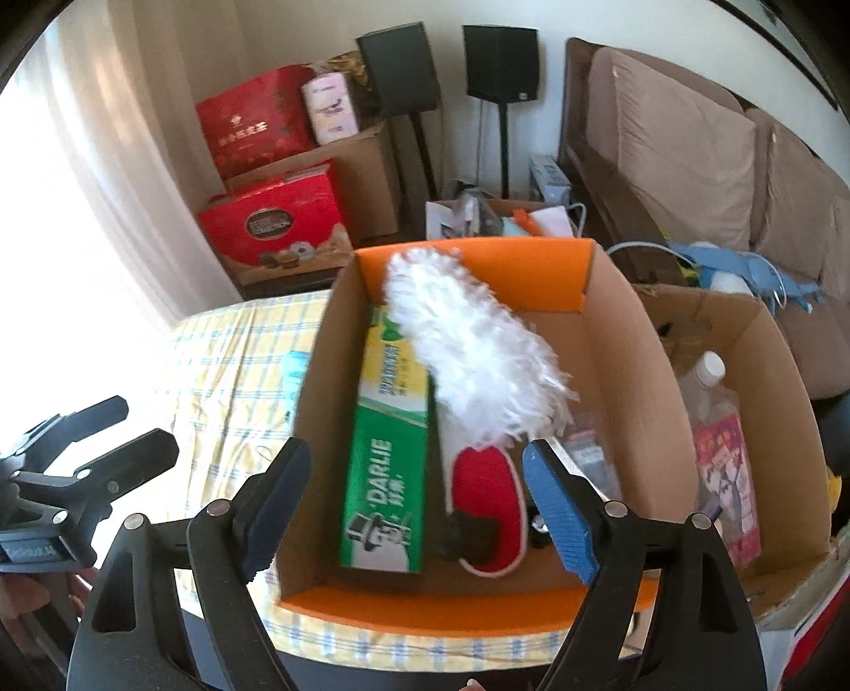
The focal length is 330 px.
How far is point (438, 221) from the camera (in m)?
0.691
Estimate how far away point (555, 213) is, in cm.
70.0
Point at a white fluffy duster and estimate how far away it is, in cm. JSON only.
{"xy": [473, 346], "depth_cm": 21.9}
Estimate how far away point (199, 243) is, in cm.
52.2
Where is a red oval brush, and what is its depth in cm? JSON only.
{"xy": [486, 495], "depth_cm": 21.8}
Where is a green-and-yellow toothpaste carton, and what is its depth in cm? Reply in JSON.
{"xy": [391, 457], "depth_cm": 22.6}
